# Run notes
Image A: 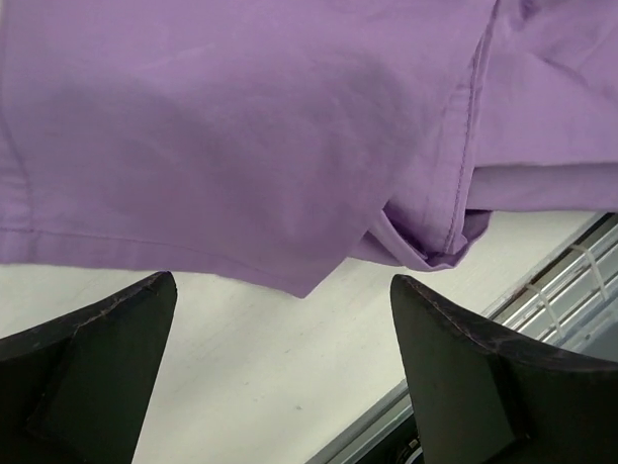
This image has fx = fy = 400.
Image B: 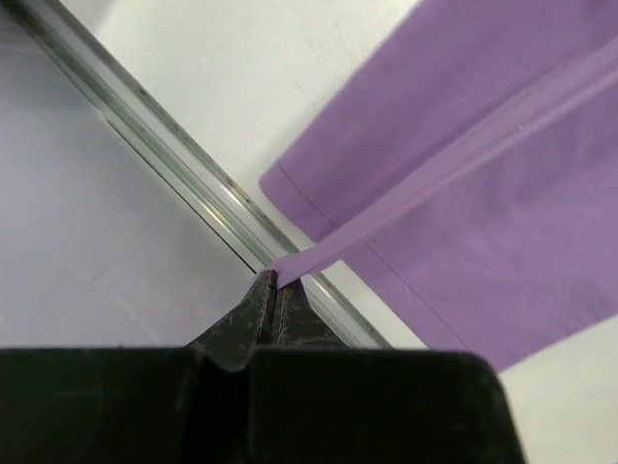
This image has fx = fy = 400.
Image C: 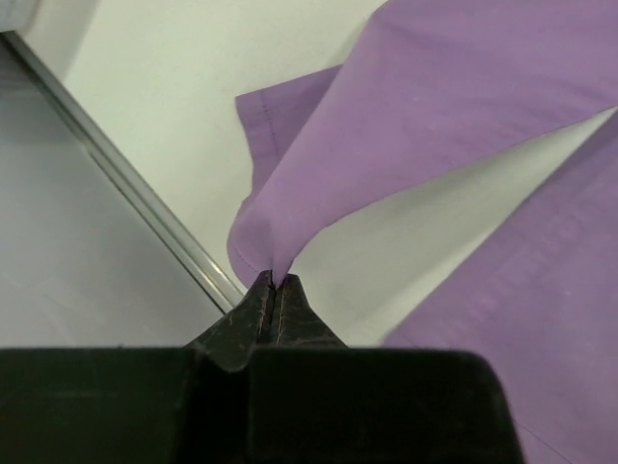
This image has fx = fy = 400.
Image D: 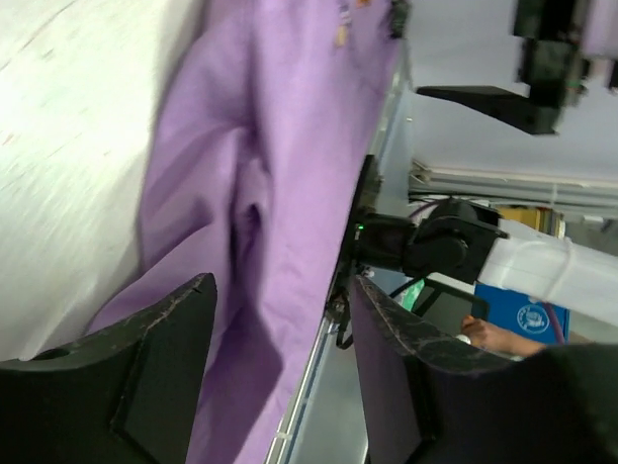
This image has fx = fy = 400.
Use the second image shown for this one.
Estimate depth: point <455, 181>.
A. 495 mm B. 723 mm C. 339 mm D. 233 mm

D

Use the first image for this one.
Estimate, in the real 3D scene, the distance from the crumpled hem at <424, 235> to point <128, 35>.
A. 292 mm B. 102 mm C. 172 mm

C

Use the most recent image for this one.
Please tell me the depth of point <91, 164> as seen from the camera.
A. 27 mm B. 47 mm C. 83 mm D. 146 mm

D

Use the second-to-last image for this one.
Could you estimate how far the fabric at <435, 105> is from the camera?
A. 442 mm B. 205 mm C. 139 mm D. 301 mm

B

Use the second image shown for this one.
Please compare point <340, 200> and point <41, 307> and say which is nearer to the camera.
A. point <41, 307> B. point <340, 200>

A

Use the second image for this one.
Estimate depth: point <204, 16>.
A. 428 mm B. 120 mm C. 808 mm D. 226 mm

D

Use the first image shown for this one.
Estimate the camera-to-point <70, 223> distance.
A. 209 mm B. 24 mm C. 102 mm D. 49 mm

A

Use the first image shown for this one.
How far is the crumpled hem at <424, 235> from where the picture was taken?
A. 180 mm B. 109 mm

A

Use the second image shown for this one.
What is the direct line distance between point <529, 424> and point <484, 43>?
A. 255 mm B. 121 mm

A

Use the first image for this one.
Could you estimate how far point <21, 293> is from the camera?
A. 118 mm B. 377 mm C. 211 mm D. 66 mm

C

